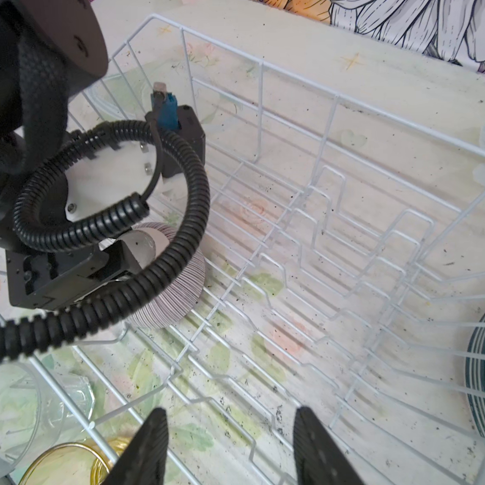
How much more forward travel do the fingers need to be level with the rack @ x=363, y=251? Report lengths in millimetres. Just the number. 228
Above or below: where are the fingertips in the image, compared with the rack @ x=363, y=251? below
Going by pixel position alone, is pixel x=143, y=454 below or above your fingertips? below
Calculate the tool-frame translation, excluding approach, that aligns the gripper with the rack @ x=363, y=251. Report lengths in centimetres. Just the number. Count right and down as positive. 15.4, 4.9
